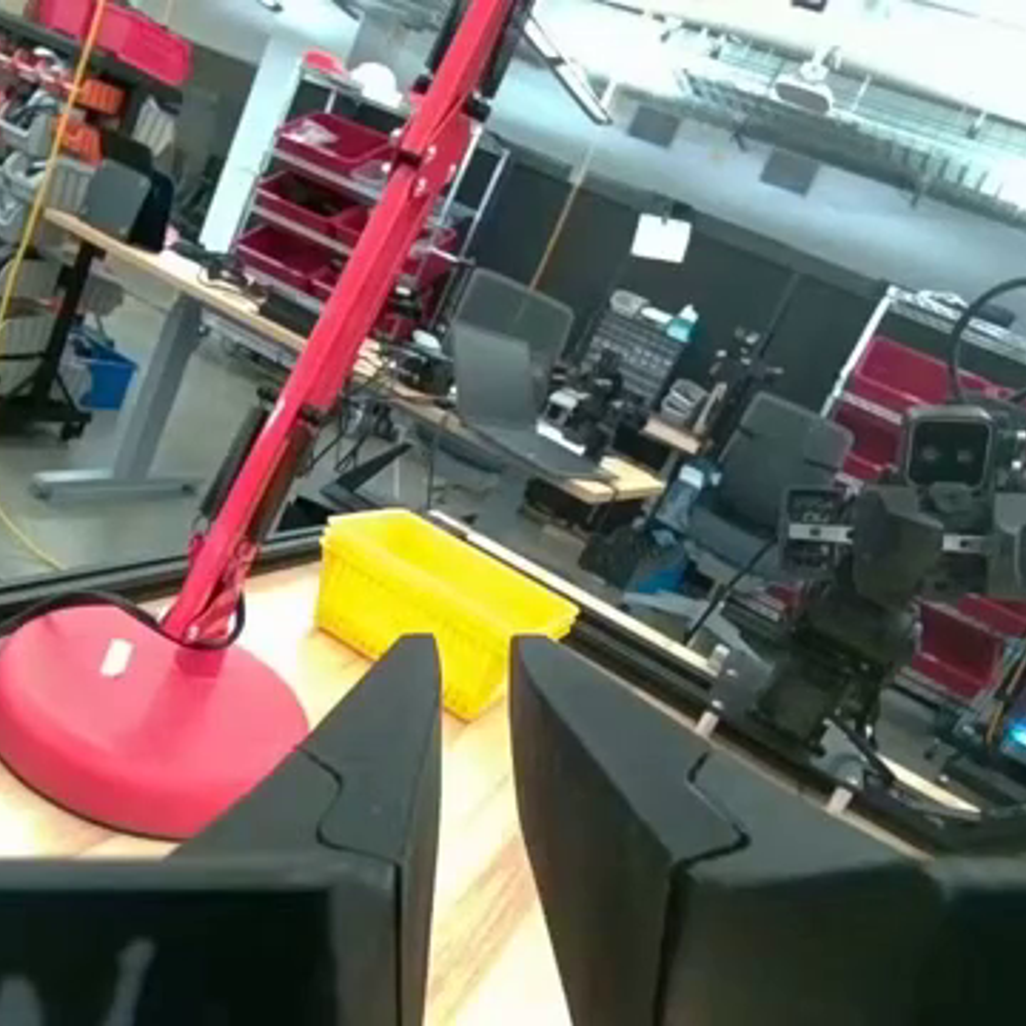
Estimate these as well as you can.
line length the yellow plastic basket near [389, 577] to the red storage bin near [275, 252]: 2518 millimetres
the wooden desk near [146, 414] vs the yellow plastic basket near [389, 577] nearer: The yellow plastic basket
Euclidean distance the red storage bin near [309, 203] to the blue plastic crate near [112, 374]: 1074 millimetres
